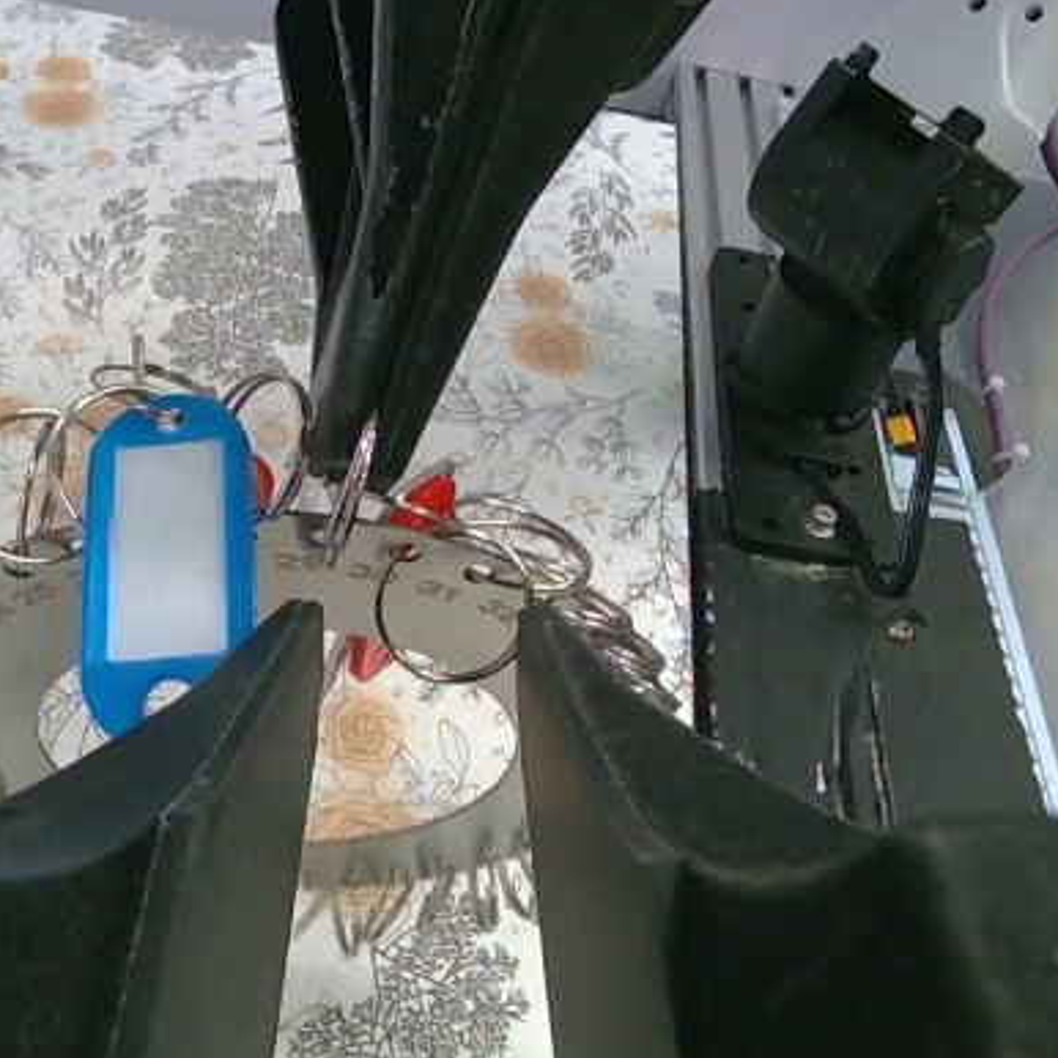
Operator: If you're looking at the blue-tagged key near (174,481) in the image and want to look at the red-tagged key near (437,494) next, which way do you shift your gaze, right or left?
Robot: right
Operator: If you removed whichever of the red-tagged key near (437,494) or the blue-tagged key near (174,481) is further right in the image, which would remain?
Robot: the blue-tagged key
